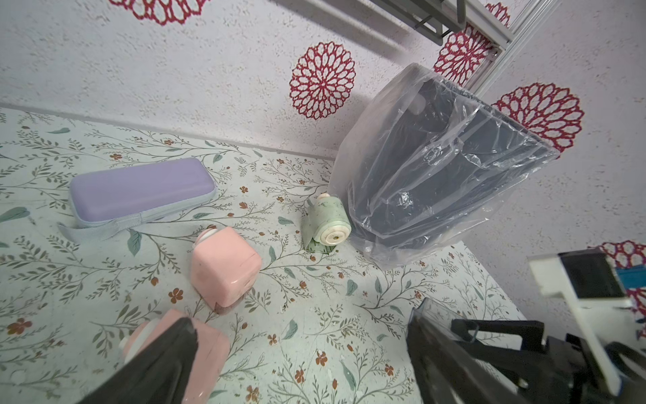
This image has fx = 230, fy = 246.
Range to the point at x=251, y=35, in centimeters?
42.8

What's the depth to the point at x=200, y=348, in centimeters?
18.2

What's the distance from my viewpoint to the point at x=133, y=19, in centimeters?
36.7

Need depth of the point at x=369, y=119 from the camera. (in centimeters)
38.3

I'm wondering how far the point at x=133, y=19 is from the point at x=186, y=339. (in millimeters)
492

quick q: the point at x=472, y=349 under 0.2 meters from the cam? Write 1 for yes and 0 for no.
0

